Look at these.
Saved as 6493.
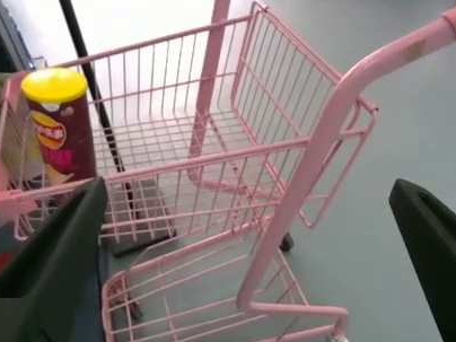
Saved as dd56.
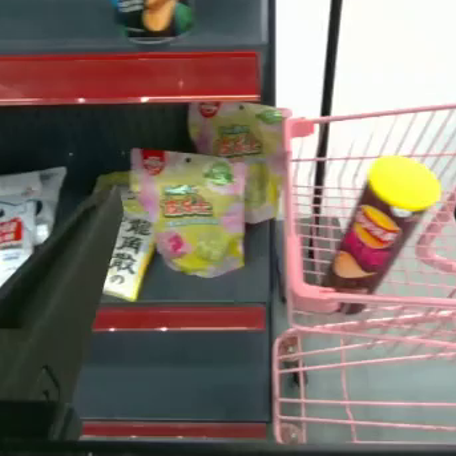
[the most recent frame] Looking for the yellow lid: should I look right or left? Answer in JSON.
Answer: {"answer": "right"}
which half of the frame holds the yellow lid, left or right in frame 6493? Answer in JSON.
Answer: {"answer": "left"}
